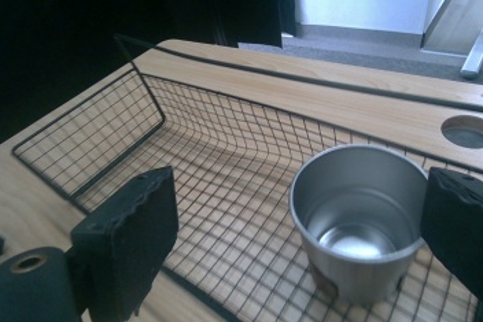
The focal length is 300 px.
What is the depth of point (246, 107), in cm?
38.5
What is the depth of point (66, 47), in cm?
104.0
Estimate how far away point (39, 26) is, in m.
0.96
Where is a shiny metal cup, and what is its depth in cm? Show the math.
Pixel: (358, 187)
Opposite edges: (358, 145), (358, 303)
Size in the image = 303 - 145 = 158 px
Real size ≈ 10.1 cm
Depth = focal length · real size / size in the image = 300 · 10.1 / 158 = 19.2 cm
